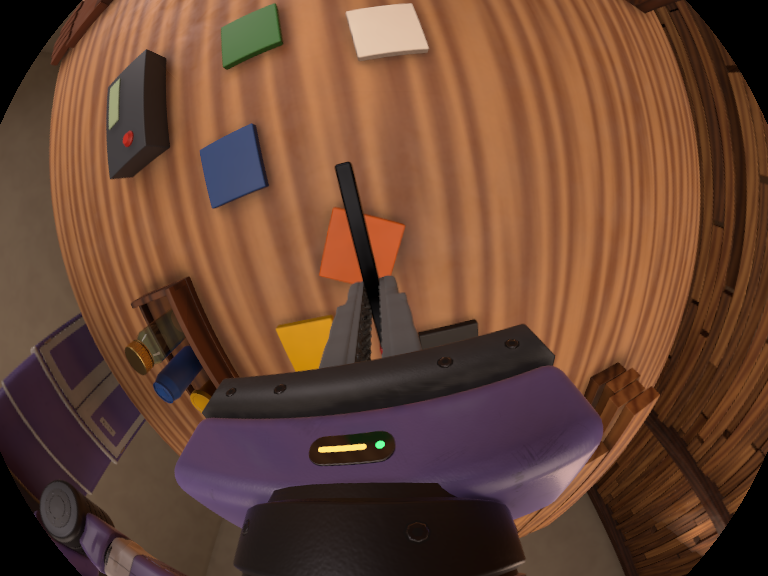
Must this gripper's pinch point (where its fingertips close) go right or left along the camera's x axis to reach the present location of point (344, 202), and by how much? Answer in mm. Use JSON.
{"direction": "left", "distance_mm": 19}

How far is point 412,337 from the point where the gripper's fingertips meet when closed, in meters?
0.088

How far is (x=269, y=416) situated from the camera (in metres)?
0.060

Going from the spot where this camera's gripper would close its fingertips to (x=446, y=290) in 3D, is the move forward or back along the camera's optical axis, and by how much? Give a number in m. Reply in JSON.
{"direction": "forward", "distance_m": 0.118}

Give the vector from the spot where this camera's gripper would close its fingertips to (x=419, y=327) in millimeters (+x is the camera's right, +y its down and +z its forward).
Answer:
(52, 47, 136)

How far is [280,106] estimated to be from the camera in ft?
0.706

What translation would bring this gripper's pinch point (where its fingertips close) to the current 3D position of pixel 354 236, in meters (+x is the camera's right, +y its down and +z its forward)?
(-0.013, -0.037, -0.027)

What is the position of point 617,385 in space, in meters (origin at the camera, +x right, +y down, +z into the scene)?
(0.486, 0.203, 0.334)

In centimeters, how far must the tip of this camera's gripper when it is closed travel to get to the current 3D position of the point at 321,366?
9.7

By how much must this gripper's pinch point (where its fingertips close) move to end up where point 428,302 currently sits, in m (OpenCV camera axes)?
(0.061, 0.014, 0.123)

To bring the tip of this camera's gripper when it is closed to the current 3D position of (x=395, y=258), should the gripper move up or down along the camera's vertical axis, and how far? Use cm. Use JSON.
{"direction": "up", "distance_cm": 3.7}

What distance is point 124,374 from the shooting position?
1.200 feet

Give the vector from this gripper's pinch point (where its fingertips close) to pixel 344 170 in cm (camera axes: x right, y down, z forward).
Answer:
(-1.8, -7.7, -4.3)

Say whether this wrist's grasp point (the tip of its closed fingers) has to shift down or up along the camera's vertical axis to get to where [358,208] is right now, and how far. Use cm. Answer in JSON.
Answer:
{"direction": "up", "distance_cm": 5.4}

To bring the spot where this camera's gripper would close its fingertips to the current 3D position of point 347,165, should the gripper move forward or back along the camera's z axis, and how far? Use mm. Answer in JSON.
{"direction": "back", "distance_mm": 44}

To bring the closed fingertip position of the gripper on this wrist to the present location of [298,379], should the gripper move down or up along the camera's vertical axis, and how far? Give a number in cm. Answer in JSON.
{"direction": "down", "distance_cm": 2.4}

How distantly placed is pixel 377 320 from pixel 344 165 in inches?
4.28

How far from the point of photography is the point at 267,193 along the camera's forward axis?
0.829ft
